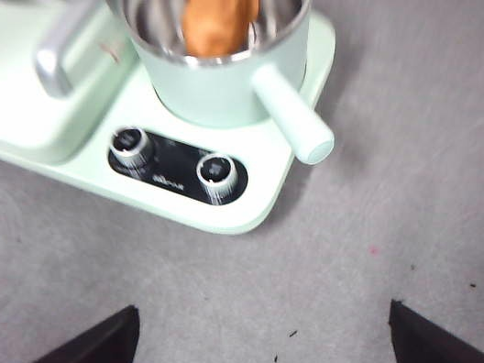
Going by the hand-eye camera, the hand must shift toward the orange-brown potato near (214, 25) up.
The orange-brown potato near (214, 25) is positioned to the gripper's left.
The fingertips would draw level with the orange-brown potato near (214, 25) after a forward move of 264 millimetres.
